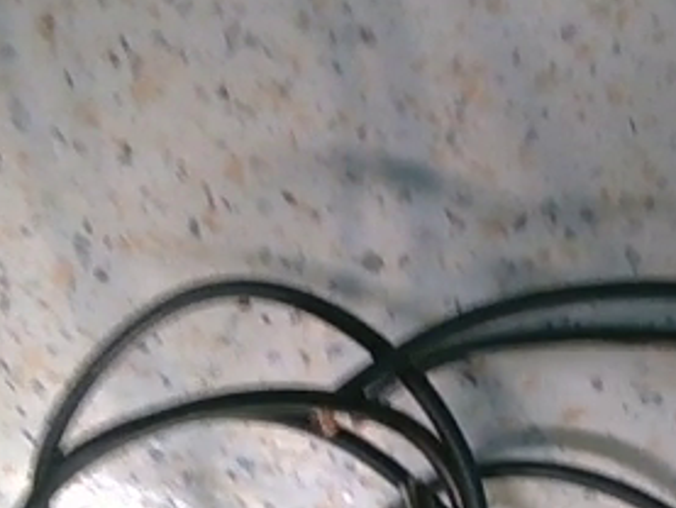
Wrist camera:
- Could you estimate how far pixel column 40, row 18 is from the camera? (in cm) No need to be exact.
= 17
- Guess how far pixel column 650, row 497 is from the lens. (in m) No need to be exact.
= 0.14
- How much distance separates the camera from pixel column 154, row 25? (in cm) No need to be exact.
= 16
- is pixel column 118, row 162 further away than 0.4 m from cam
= no
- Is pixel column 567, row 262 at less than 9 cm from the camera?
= no
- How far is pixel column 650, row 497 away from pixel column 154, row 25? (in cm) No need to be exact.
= 11
